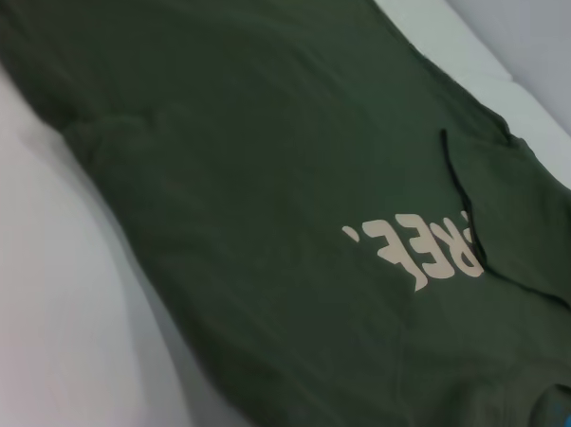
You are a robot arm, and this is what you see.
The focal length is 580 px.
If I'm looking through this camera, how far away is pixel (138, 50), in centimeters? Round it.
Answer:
36 cm
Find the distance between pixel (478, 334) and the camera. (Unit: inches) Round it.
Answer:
15 in
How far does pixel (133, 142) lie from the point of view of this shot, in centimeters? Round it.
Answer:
30 cm
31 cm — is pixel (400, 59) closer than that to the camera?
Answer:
no
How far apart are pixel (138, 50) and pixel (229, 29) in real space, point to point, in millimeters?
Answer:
113 mm
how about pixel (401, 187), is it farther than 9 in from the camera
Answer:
yes
